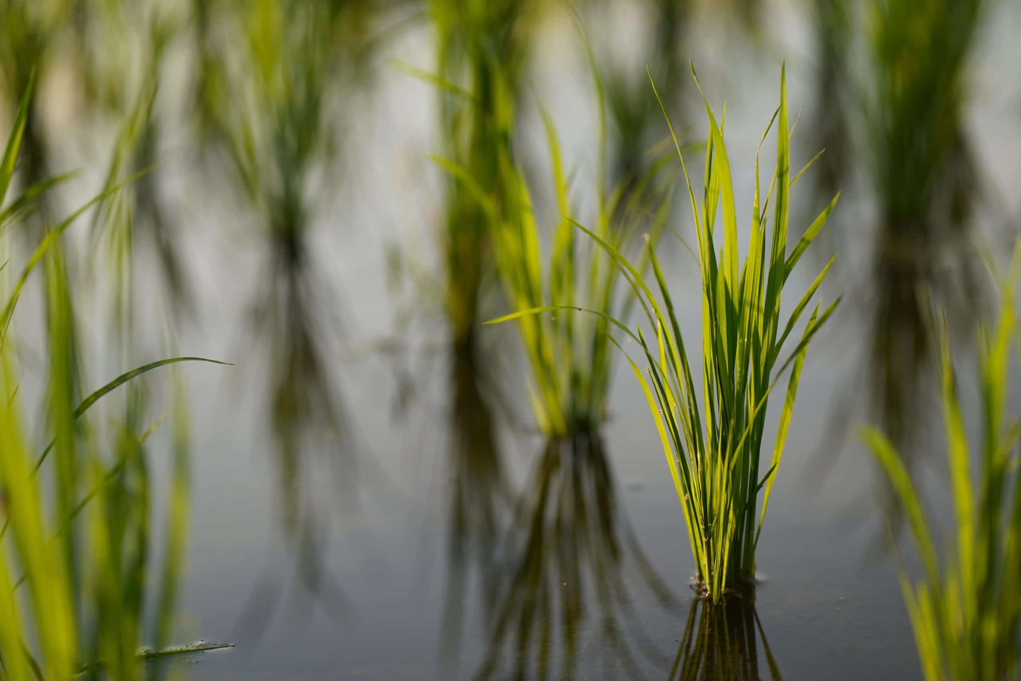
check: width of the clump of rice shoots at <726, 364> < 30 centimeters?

Yes.

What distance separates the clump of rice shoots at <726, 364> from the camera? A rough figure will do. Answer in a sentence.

From where the picture was taken, the clump of rice shoots at <726, 364> is about 90 centimeters away.

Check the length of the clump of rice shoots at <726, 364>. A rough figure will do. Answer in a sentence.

The real-world length of the clump of rice shoots at <726, 364> comes to approximately 33 centimeters.

